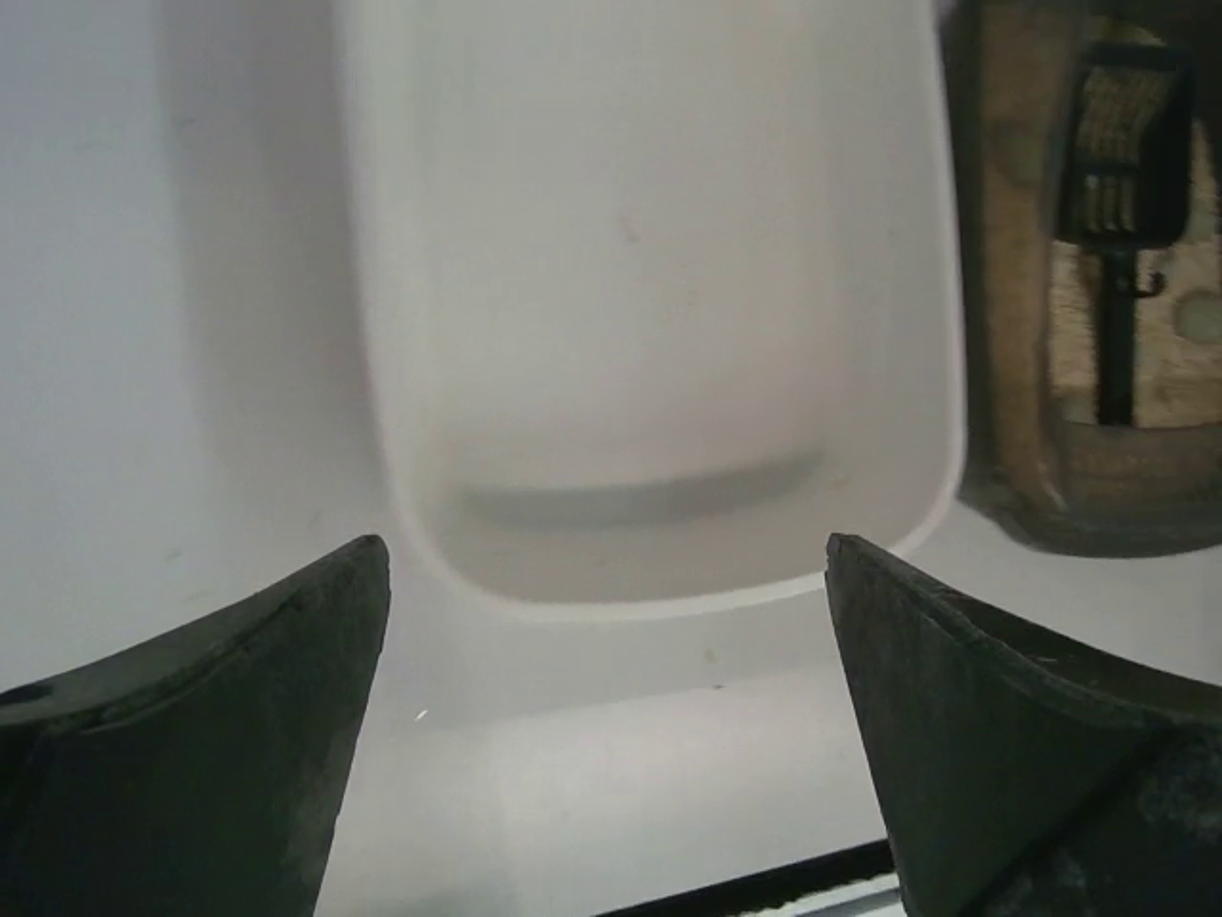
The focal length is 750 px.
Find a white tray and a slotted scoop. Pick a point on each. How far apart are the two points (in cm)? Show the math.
White tray: at (655, 224), depth ≈ 40.1 cm
Slotted scoop: at (1127, 186), depth ≈ 46.1 cm
Gap across the image ≈ 30.3 cm
Depth gap = 46.1 - 40.1 = 6.0 cm
Straight-line distance = sqrt(gap across the image^2 + depth gap^2) = sqrt(30.3^2 + 6.0^2) = 30.9 cm
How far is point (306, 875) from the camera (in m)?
0.11
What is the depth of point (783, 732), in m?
0.42
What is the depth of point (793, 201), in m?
0.42
